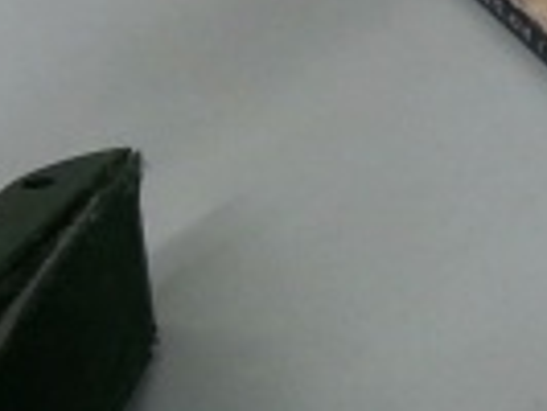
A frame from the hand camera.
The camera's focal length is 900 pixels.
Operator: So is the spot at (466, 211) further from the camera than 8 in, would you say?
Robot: No
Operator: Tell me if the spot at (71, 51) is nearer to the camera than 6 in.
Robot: Yes
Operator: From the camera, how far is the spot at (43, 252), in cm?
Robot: Its depth is about 7.4 cm.
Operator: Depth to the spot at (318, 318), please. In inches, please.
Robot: 4.0 in or so.
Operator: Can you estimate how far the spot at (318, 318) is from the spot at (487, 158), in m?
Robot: Approximately 0.028 m.
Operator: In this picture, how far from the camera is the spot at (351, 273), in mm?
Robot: 104 mm, roughly.
